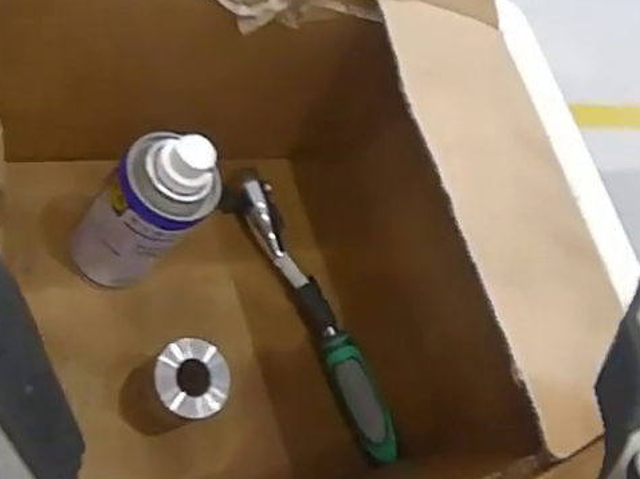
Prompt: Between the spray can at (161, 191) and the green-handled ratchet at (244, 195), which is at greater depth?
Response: The green-handled ratchet.

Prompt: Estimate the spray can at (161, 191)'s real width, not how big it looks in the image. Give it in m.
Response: Roughly 0.041 meters.

